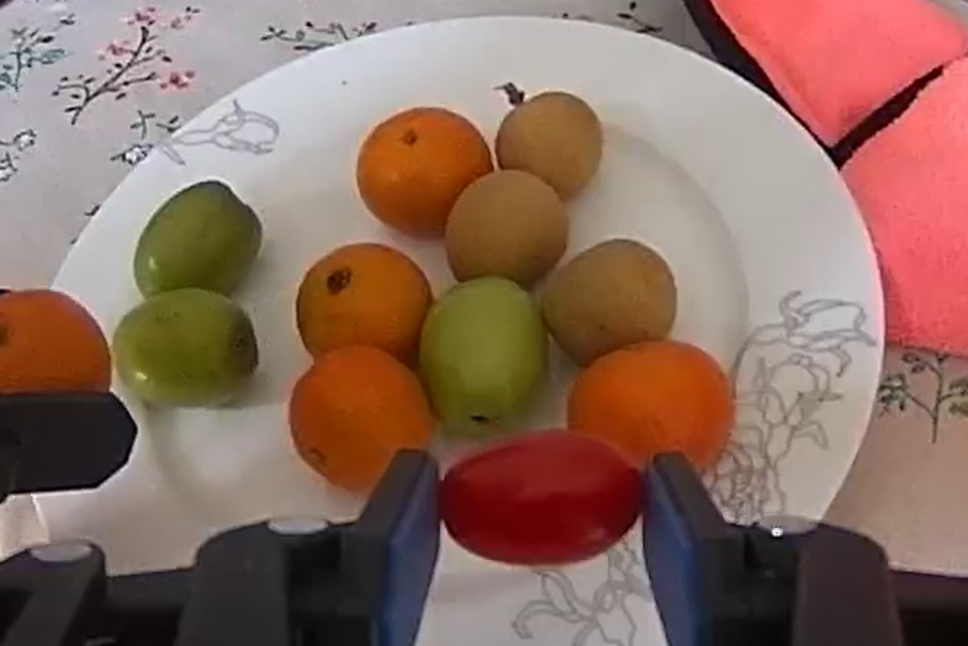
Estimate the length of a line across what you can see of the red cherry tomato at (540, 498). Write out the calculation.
Actual size ~ 1.7 cm
Edge pixels: (540, 432), (540, 565)
Size in pixels = 565 - 432 = 133 px
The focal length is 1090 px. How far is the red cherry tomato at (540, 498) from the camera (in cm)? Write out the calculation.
Depth = focal length * actual size / size in pixels = 1090 * 1.7 / 133 = 13.9 cm
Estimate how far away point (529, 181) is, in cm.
25.4
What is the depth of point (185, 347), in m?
0.23
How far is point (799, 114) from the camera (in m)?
0.28
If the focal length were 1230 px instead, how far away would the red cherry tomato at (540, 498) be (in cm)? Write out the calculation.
Depth = focal length * actual size / size in pixels = 1230 * 1.7 / 133 = 15.7 cm
